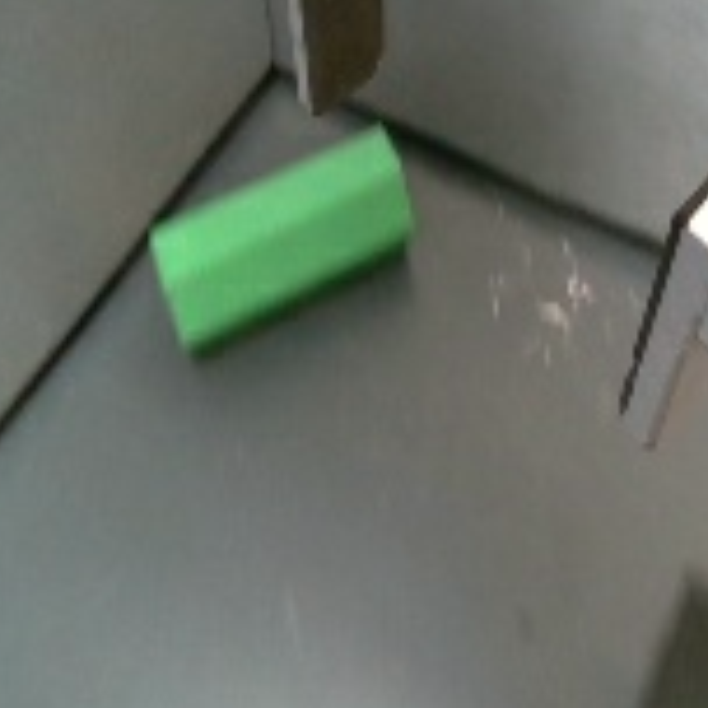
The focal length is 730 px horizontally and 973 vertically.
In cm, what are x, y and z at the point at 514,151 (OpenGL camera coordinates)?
(7.3, 6.9, -32.5)

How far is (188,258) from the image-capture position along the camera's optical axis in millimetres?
286

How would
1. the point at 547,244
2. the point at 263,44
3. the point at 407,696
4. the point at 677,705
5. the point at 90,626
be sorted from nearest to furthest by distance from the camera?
1. the point at 677,705
2. the point at 407,696
3. the point at 90,626
4. the point at 547,244
5. the point at 263,44

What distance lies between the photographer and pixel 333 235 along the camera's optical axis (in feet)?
0.976

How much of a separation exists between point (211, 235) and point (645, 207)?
0.180m

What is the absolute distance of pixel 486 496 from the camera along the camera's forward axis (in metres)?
0.267

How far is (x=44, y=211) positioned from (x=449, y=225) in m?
0.170

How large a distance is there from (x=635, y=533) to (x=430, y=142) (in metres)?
0.169

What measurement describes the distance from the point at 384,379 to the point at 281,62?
0.508 feet

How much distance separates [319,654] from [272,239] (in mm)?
119

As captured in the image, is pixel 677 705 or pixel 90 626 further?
pixel 90 626

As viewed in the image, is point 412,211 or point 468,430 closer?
point 468,430

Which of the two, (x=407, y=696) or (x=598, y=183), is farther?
(x=598, y=183)

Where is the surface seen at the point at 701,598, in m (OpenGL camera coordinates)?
(0.102, -0.054, -0.204)

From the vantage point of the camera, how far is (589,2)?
12.05 inches

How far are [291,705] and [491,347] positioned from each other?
0.130 m

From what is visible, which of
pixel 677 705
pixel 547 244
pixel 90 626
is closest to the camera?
pixel 677 705

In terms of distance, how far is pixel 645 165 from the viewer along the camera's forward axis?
0.300 m

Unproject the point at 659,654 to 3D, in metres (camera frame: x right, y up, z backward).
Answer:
(0.102, -0.075, -0.233)

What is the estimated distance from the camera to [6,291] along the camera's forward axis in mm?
302

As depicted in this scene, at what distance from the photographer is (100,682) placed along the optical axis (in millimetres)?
253

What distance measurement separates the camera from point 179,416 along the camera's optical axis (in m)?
0.298

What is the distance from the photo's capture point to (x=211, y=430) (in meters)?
0.293
